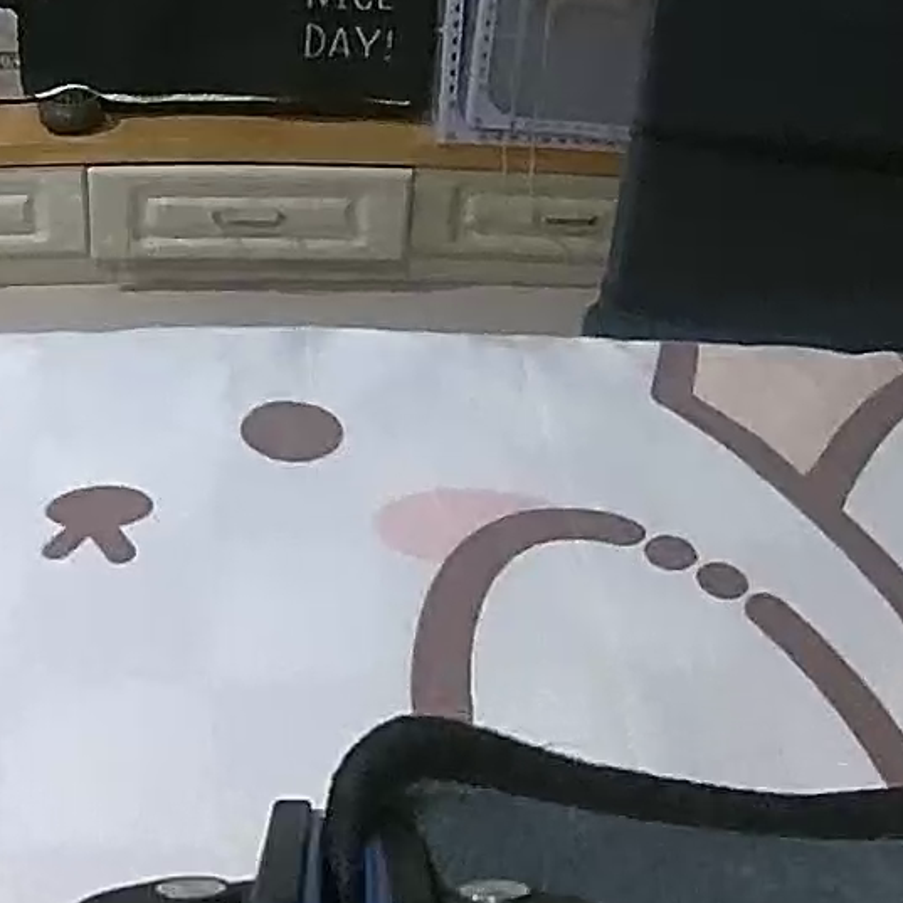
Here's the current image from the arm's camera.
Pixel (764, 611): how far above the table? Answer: 0 mm
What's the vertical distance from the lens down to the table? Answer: 172 mm
